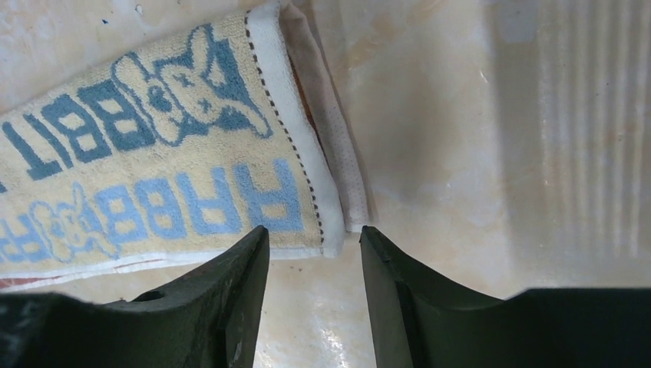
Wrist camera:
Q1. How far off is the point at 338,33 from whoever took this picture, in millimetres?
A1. The depth is 144 mm.

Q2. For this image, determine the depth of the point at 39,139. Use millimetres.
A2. Somewhere near 222 mm.

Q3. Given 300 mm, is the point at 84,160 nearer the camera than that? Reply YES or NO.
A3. YES

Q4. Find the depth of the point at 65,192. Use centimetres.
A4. Approximately 23.9 cm.

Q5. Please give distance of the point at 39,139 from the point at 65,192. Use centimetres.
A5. They're about 4.0 cm apart.

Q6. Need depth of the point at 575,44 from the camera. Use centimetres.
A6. Maybe 12.0 cm.

